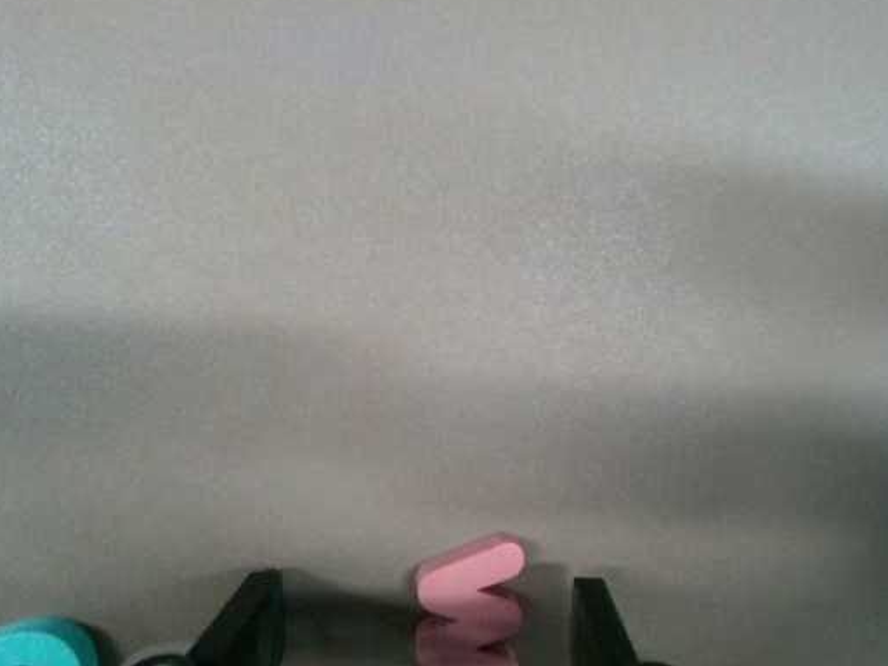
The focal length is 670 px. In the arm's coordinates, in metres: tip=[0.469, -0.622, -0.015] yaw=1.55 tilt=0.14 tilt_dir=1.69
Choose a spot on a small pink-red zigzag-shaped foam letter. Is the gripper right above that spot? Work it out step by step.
Small pink-red zigzag-shaped foam letter: pixel (470, 574)
Spot straight below the gripper: (426, 624)
Gap right in the image ≈ 0.010 m
Gap up in the image ≈ 0.017 m
Image right, in the arm's axes = (cos(yaw), sin(yaw)) = (cos(1.55), sin(1.55)) = (0.021, 1.000)
Image up, in the arm's axes = (-sin(yaw), cos(yaw)) = (-1.000, 0.021)
Move = gap right · image right + gap up · image up = 0.010 · (0.021, 1.000) + 0.017 · (-1.000, 0.021) = (-0.017, 0.010) m
New position = tip + move = (0.469, -0.622) + (-0.017, 0.010) = (0.452, -0.612) m
Length of the move = √((-0.017)² + 0.010²) = 0.01972 m
Lined up (within 0.02 m)? 0.01972 < 0.02, so yes
